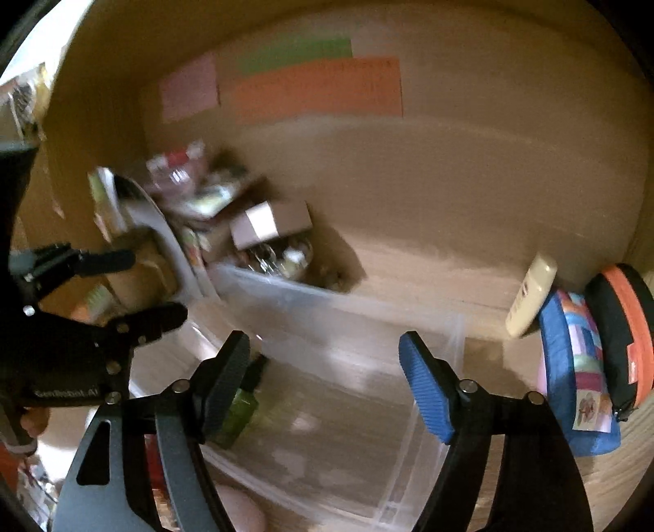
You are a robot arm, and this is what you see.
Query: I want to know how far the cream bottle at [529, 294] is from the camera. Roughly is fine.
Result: About 20 cm
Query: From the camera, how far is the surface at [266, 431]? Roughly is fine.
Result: About 18 cm
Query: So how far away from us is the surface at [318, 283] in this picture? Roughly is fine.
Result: About 32 cm
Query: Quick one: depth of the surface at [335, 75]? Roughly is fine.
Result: About 20 cm
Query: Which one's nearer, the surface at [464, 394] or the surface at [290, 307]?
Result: The surface at [464, 394]
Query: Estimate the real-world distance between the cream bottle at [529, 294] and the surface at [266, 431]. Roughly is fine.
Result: About 29 cm
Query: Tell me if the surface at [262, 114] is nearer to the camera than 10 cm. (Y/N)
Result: N
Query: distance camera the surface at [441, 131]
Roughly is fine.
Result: About 20 cm
